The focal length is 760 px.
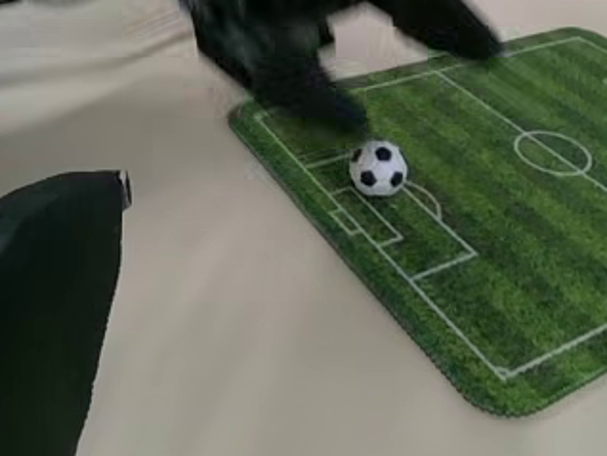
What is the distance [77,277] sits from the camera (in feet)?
0.286

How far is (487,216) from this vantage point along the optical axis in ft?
0.989

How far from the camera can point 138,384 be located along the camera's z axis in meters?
0.238

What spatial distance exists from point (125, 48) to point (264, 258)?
196mm

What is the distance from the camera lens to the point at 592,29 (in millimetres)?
453

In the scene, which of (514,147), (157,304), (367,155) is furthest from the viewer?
(514,147)

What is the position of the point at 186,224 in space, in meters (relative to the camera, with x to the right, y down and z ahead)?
(-0.046, -0.002, 0.300)

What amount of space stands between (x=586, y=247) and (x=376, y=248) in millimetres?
82

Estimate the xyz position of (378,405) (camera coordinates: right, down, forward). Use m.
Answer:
(0.023, 0.053, 0.232)

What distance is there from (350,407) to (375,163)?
105mm

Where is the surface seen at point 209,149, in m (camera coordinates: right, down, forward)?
(-0.042, -0.036, 0.341)

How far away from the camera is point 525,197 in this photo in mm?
312

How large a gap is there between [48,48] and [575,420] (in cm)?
33.3

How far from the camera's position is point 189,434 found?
0.737ft

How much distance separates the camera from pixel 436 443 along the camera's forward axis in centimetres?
22.1

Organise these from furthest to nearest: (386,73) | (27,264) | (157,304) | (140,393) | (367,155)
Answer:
(386,73)
(367,155)
(157,304)
(140,393)
(27,264)

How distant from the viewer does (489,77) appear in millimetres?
398

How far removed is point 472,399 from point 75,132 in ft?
0.717

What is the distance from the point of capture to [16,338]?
7.1cm

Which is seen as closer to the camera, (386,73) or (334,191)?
(334,191)

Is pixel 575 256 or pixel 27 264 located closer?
pixel 27 264

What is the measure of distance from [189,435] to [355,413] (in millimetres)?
49

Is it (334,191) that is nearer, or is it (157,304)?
(157,304)
